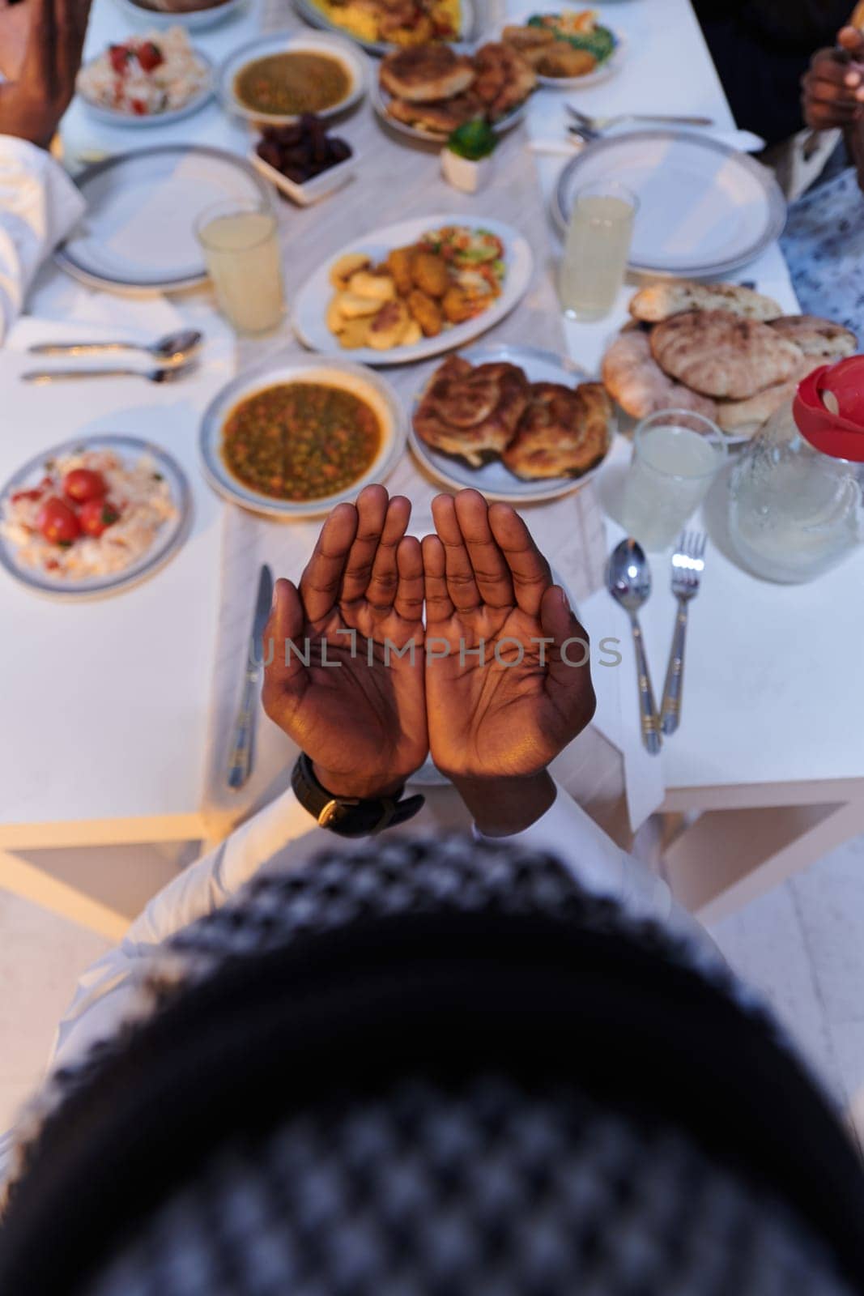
From the white dinner plate @ (378, 252), how far is the plate of fried food @ (414, 291)? Answer: 100mm
How far back from the lens is the empty white plate @ (682, 200)? Answer: 1121mm
What's the range from the camera to the spot at (134, 398)? Answer: 944mm
Please tell me whether the plate of fried food @ (414, 291) or the table knife @ (252, 688) is farther from the camera. Answer: the plate of fried food
Give me the depth of the white dinner plate @ (378, 252). Answer: 1063mm
What is the depth value of the spot at (112, 345)? Answer: 957mm
Which lies at the greater depth: the spot at (728, 1103) or the spot at (59, 950)? Answer: the spot at (59, 950)
